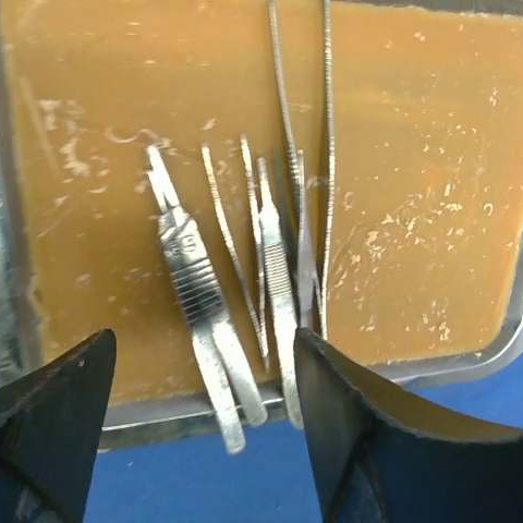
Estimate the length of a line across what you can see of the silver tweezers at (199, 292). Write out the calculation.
Actual size ≈ 10.7 cm
Edges: (150, 146), (233, 393)
Apparent size = √((233 - 150)² + (393 - 146)²) = 261 px
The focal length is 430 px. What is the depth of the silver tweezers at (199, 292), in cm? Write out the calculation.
Distance from the camera = focal length · actual size / apparent size = 430 · 10.7 / 261 = 17.6 cm
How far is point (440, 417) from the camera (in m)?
0.07
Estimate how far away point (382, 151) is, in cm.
17.6
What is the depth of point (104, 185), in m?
0.15
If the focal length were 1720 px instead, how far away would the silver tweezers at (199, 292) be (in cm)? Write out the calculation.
Distance from the camera = focal length · actual size / apparent size = 1720 · 10.7 / 261 = 70.5 cm
